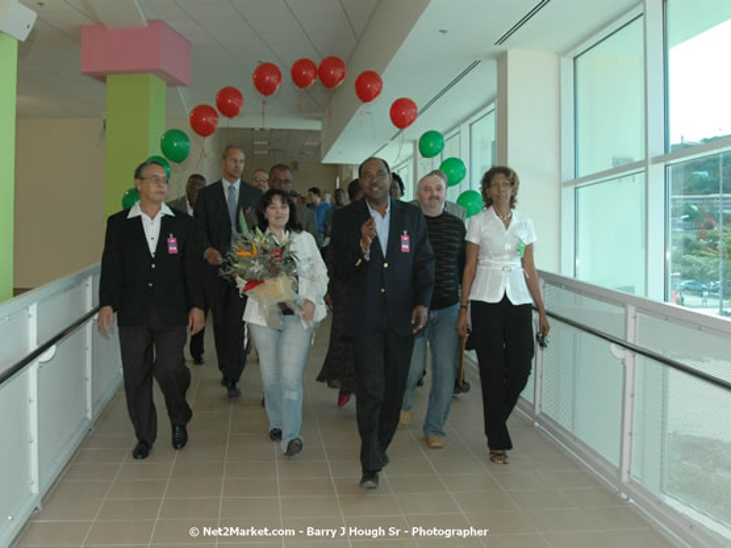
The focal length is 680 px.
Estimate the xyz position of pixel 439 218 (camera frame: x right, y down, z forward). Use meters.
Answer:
(0.47, -0.35, 4.34)

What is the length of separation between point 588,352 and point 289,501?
1935 mm

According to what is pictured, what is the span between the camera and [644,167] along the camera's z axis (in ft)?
19.1

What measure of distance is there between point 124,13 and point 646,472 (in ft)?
26.5

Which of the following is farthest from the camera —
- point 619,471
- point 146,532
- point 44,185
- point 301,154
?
point 301,154

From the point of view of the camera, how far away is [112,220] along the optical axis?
156 inches

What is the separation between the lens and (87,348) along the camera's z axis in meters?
4.40

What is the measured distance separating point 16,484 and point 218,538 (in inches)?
36.0

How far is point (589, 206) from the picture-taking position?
7.09m

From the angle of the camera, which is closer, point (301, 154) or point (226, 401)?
point (226, 401)

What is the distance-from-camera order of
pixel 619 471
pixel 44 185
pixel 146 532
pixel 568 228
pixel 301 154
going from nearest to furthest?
pixel 146 532 → pixel 619 471 → pixel 568 228 → pixel 44 185 → pixel 301 154

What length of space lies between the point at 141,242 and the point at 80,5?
5.99 metres

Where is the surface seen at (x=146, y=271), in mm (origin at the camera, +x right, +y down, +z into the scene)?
(-1272, -15, 3953)

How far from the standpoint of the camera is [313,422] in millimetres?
4886

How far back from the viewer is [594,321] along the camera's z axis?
3.90 meters

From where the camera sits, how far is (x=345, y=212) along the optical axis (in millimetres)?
3657

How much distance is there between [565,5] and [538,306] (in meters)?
3.02

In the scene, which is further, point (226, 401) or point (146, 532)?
point (226, 401)

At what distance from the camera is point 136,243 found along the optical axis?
395 centimetres

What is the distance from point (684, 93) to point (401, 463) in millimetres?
3784

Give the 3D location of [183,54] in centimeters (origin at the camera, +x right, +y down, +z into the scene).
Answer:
(-260, -313, 971)

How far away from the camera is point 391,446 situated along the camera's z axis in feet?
14.3

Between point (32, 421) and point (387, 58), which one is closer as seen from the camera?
point (32, 421)
